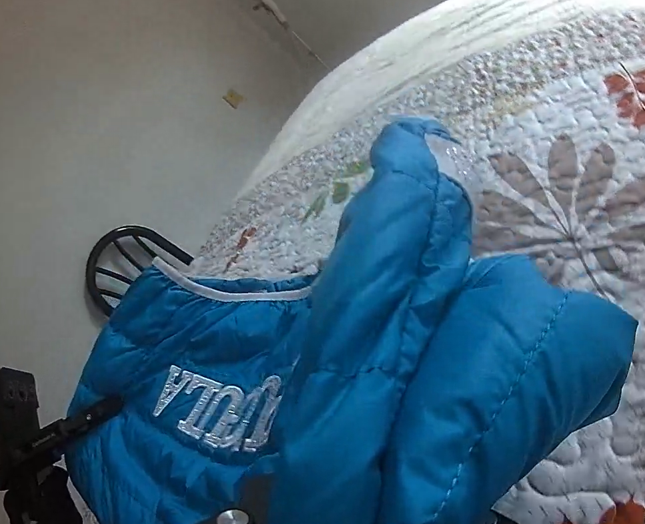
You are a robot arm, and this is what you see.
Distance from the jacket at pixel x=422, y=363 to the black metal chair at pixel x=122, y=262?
56.7 in
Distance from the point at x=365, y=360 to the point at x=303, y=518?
1.3 in
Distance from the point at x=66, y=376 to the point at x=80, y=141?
33.2 in
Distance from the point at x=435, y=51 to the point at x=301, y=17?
57.1 in
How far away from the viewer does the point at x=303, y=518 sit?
2.5 in
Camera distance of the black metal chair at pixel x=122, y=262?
52.1 in
